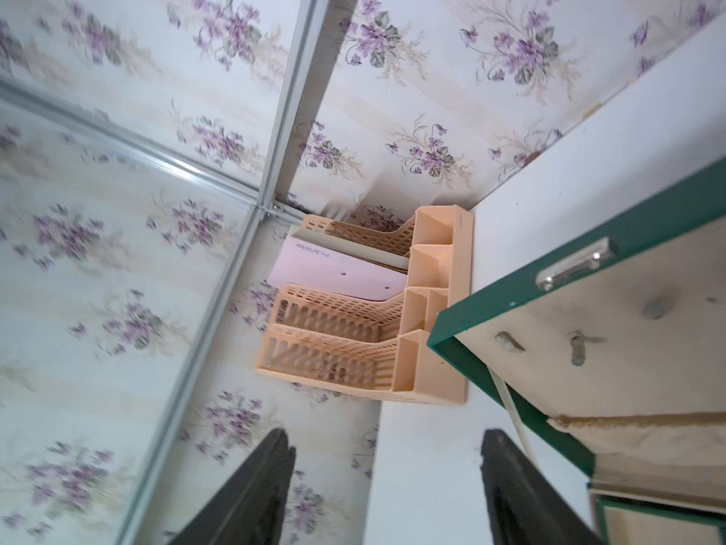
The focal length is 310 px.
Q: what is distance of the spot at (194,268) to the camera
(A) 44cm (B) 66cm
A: B
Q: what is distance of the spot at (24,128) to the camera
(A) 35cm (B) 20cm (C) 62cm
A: C
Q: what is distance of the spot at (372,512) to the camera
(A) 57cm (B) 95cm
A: A
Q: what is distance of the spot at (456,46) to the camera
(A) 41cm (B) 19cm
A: A
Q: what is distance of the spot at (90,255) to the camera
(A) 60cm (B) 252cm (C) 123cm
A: A
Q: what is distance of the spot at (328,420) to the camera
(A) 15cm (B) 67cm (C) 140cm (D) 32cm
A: B
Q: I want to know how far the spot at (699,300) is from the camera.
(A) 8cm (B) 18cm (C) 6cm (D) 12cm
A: D
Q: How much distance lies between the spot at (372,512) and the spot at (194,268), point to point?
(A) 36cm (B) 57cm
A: B
